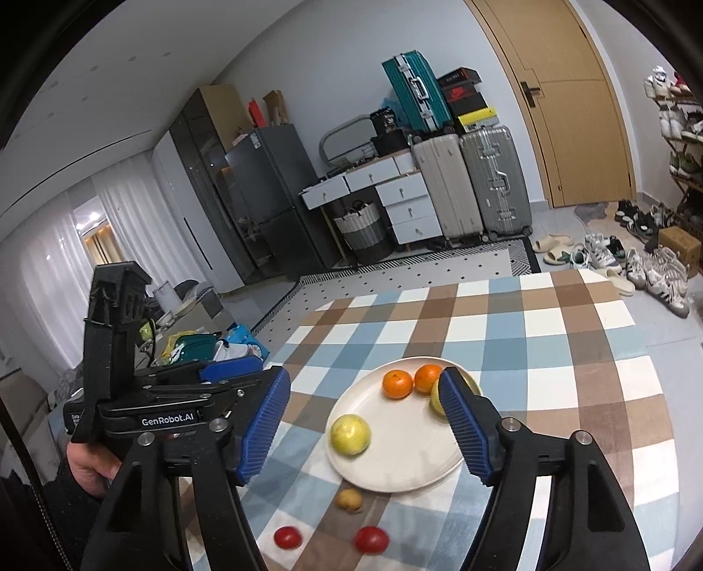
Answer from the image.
Say the depth of the spot at pixel x=269, y=461. Give it in meters.

Roughly 0.32 metres.

Is it the spot at pixel x=382, y=92 or the spot at pixel x=300, y=269 that's farther from the camera?

The spot at pixel x=300, y=269.

What's the front-to-back distance from the spot at pixel x=300, y=186 to the spot at pixel x=269, y=287, relative to the camera (meters)?

Roughly 0.63 metres.

Which lies at a shorter distance from the camera: the spot at pixel x=338, y=157 or the spot at pixel x=473, y=266?

The spot at pixel x=473, y=266.

What's the 3D distance the spot at pixel x=269, y=461 to the spot at pixel x=382, y=92 (meters)?

Roughly 2.33 metres.

